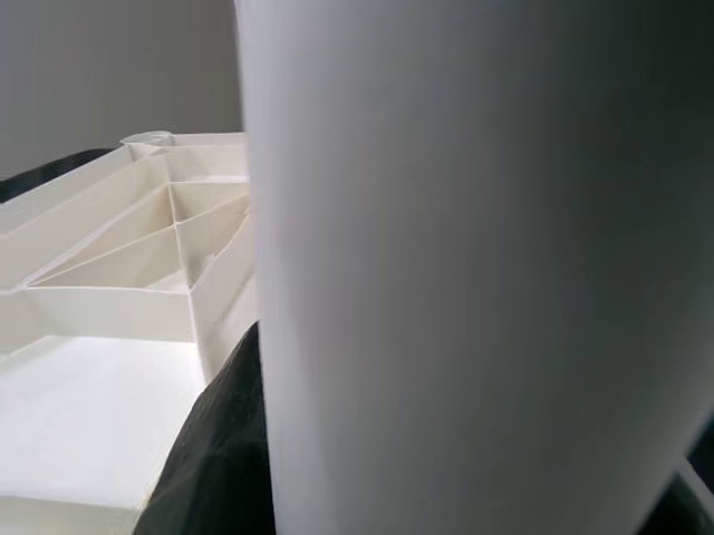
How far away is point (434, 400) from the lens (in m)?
0.081

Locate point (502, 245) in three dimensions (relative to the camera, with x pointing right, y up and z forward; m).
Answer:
(0.024, 0.002, 0.074)

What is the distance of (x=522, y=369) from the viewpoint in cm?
7.7

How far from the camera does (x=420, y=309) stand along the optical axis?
8.1 centimetres

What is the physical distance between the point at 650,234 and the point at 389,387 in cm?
5.0

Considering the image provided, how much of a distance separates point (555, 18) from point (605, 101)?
0.55 inches

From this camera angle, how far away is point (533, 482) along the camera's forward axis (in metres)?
0.082

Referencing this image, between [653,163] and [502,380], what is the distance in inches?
1.63

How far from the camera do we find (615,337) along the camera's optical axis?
75 millimetres

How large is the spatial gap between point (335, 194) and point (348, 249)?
0.011 m

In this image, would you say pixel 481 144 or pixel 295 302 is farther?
pixel 295 302

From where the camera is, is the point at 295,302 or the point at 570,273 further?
the point at 295,302

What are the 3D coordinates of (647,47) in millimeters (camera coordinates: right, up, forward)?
(41, 30, 63)

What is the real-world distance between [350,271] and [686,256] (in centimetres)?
5.6

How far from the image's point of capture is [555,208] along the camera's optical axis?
7.0 centimetres

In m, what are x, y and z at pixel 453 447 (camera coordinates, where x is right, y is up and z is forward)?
(0.018, -0.034, 0.082)

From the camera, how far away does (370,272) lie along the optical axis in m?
0.086

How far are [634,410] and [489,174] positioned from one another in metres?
0.049

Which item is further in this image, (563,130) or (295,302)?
(295,302)

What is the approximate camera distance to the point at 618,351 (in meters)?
0.076

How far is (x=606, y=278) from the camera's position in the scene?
72 millimetres
